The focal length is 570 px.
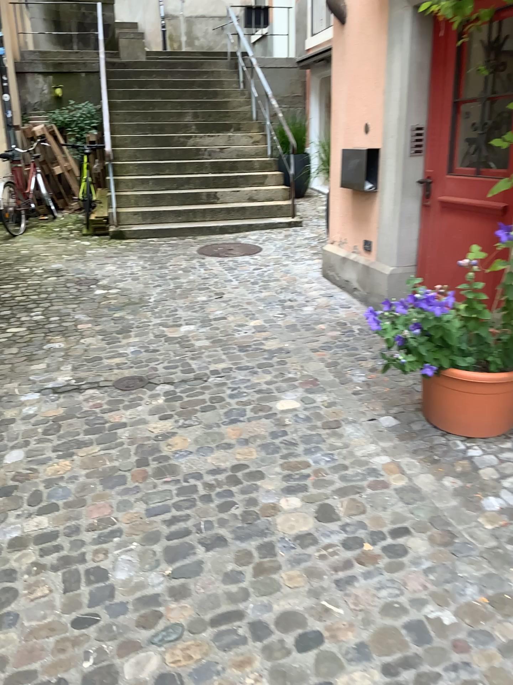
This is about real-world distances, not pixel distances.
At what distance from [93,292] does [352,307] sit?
2136mm

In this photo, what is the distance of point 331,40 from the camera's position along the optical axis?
167 inches

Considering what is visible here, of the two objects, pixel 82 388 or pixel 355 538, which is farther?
pixel 82 388

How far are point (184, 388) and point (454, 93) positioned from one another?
7.86 ft

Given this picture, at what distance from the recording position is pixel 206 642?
1707 mm

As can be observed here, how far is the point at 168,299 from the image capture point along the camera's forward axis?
14.8ft

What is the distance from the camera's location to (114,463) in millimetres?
2533

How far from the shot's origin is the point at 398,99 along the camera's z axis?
3.67 metres

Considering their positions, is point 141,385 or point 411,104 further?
point 411,104

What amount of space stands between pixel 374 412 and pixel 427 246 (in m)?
1.47

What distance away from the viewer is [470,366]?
8.24ft

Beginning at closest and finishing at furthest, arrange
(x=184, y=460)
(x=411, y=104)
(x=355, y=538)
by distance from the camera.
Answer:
(x=355, y=538)
(x=184, y=460)
(x=411, y=104)

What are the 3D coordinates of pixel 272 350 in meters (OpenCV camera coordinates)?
(0.11, 0.10, 3.57)

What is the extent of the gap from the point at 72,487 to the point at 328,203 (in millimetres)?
3140

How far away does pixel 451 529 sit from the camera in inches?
82.8

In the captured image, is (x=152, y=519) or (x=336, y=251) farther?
(x=336, y=251)

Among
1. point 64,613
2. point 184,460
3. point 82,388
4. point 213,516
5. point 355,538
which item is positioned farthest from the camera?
point 82,388

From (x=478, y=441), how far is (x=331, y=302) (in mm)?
1958

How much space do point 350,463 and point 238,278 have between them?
9.04 feet

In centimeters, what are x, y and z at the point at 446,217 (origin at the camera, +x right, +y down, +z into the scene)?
(121, -75, 360)

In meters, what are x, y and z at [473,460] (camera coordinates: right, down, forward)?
(0.95, 0.55, 2.48)

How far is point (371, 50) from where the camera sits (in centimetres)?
393

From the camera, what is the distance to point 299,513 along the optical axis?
7.23 ft
